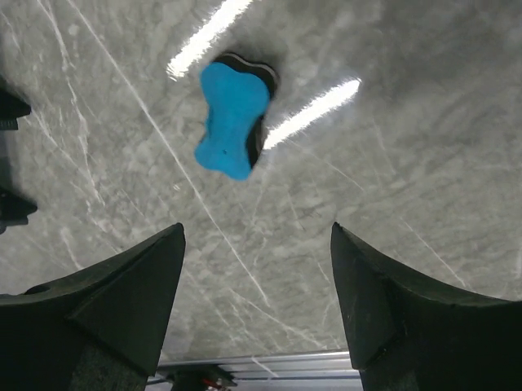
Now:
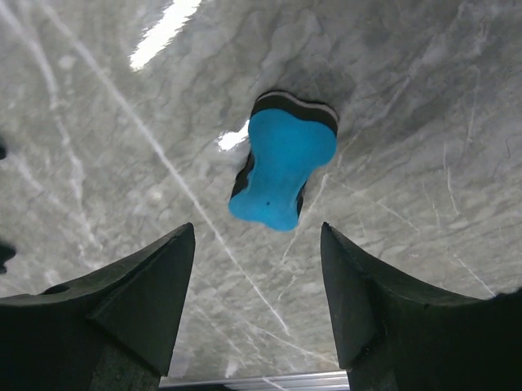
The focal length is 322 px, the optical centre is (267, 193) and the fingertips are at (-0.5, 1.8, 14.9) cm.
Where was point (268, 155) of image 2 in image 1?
[218, 105]
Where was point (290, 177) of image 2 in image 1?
[238, 125]
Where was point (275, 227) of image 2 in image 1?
[233, 176]
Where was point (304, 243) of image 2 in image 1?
[269, 202]
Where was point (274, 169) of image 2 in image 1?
[224, 118]
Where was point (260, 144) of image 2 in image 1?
[211, 95]
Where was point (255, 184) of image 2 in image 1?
[212, 132]
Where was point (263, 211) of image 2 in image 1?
[221, 159]
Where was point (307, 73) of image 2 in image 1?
[249, 37]
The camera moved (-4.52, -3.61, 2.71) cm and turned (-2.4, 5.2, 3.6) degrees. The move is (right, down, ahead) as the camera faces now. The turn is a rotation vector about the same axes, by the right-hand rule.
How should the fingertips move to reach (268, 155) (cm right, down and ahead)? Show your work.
Match in image 1: (218, 105)
Lens distortion: small
Without the rotation = (218, 105) rotated by (2.4, -5.2, -3.6) degrees = (181, 93)
Parallax in x = 181 - 268 = -87 px
Pixels from centre = 181 - 267 = -86 px
Depth = (focal length * move right - pixels from centre * move ahead) / parallax = (322 * (-4.52) - (-86) * 2.71) / (-87) = (-1455.44 - (-233.06)) / (-87) = -1222.38 / (-87) = 14.1 cm
Right of the camera = (x - centre x) * depth / focal length = (268 - 267) * 14.1 / 322 = 0.0 cm
Down from the camera = (y - centre y) * depth / focal length = (155 - 193) * 14.1 / 322 = -1.7 cm
Offset = (right, down, depth) - fingertips = (0.0, -1.7, 14.1) - (-0.5, 1.8, 14.9) = (0.5, -3.5, -0.8) cm
Would closing now pinch that exact spot? no
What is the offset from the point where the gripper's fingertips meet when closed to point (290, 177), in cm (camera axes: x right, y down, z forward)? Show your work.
Match in image 1: (238, 125)
Lens distortion: small
Without the rotation = (238, 125) rotated by (2.4, -5.2, -3.6) degrees = (203, 113)
Parallax in x = 203 - 290 = -87 px
Pixels from centre = 203 - 267 = -64 px
Depth = (focal length * move right - pixels from centre * move ahead) / parallax = (322 * (-4.52) - (-64) * 2.71) / (-87) = (-1455.44 - (-173.44)) / (-87) = -1282 / (-87) = 14.7 cm
Right of the camera = (x - centre x) * depth / focal length = (290 - 267) * 14.7 / 322 = 1.0 cm
Down from the camera = (y - centre y) * depth / focal length = (177 - 193) * 14.7 / 322 = -0.7 cm
Offset = (right, down, depth) - fingertips = (1.0, -0.7, 14.7) - (-0.5, 1.8, 14.9) = (1.5, -2.5, -0.2) cm
Would closing now pinch that exact spot? no
